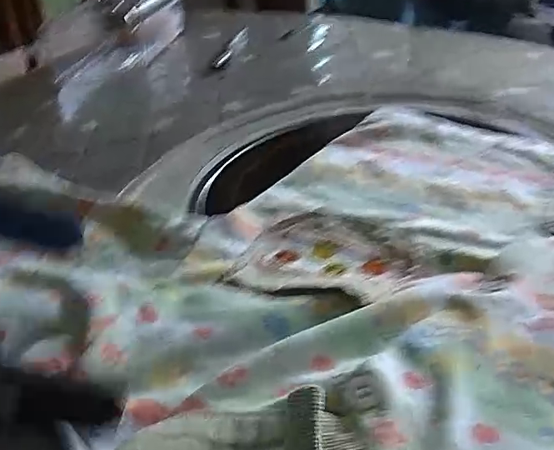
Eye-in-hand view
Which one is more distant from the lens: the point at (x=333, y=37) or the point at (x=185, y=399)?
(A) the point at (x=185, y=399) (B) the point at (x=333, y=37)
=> B
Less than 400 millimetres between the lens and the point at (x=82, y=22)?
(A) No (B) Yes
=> A
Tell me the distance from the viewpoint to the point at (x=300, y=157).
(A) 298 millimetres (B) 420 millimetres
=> B
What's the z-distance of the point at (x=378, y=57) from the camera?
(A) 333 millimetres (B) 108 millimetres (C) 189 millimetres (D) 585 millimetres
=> D
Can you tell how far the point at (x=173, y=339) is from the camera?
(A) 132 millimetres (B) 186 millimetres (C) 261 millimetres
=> C
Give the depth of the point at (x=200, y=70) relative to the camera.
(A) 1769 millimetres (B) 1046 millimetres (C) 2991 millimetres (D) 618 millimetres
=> D
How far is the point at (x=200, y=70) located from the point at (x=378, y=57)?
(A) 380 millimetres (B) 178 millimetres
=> B
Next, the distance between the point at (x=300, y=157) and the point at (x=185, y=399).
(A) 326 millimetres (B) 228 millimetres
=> B
